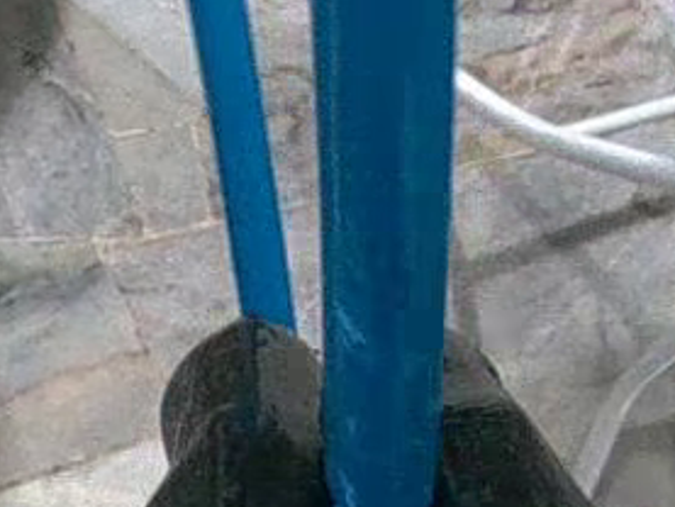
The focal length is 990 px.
Operator: Looking at this photo, what's the depth of pixel <59, 374>? Reply in plain English.
Robot: 29.2 in.
Operator: Looking at this photo, what's the depth of pixel <512, 415>? Reply in plain English.
Robot: 2.8 in.
Operator: Looking at this photo, what's the depth of pixel <15, 98>? Reply in plain English.
Robot: 29.8 in.
Operator: Looking at this photo, what's the depth of pixel <515, 174>? Reply in plain English.
Robot: 38.1 in.
Operator: Looking at this photo, what's the depth of pixel <174, 503>? Reply in plain English.
Robot: 2.5 in.
Operator: Looking at this photo, what's the depth of pixel <564, 359>? Reply in plain English.
Robot: 38.0 in.
Operator: Based on this photo, what's the distance between pixel <512, 415> and pixel <515, 174>? Reply in plain English.
Robot: Somewhere around 36.0 in.
